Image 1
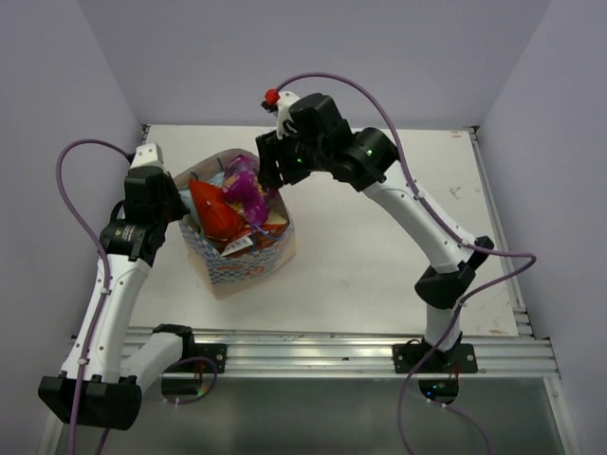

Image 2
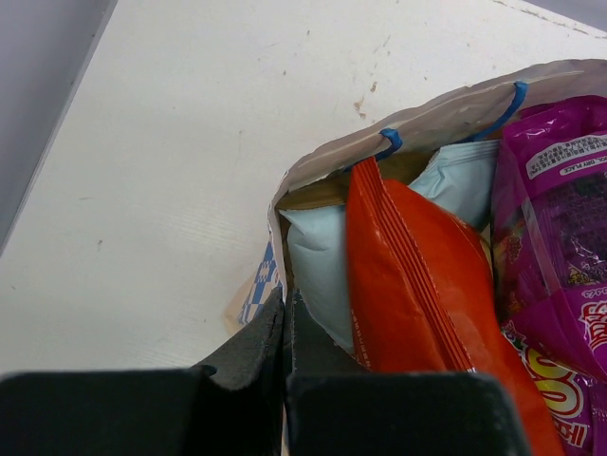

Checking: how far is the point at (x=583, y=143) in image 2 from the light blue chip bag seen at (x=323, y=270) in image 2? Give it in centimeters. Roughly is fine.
about 13 cm
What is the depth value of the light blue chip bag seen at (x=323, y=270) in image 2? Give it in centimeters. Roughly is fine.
about 17 cm
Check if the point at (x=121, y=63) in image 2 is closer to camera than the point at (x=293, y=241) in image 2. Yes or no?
no
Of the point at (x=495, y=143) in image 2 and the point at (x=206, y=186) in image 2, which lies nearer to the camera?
the point at (x=495, y=143) in image 2
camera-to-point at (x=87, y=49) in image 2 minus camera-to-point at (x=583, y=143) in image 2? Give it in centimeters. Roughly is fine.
about 24 cm
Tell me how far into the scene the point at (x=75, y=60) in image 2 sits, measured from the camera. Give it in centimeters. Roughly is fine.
about 40 cm
